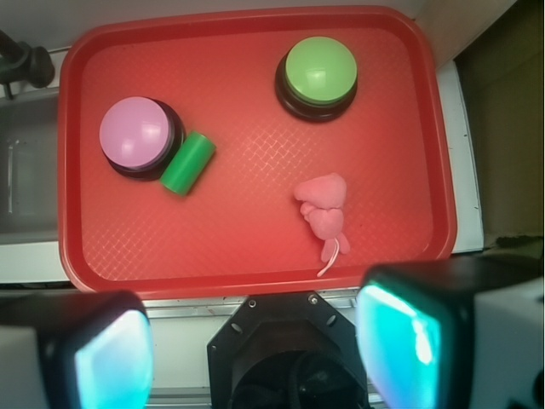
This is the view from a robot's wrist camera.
How far does the small pink plush toy near [324, 210] lie from the point of view of this shot? (Unit: inches)
Approx. 10.5 inches.
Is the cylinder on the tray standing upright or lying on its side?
The cylinder is lying on its side.
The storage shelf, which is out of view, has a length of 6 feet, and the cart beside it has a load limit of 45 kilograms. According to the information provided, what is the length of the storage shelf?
The storage shelf has a length of 6 feet.
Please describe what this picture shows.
The picture shows a red tray holding two dome-topped buttons, one pink and one green, along with a green cylinder and a small pink plush toy, with parts of a robotic gripper visible at the lower edge.
How far are the green-topped button near [319, 76] and the pink button near [137, 133] from each other? (Unit: inches)
Approx. 7.3 inches.
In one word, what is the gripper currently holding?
Nothing
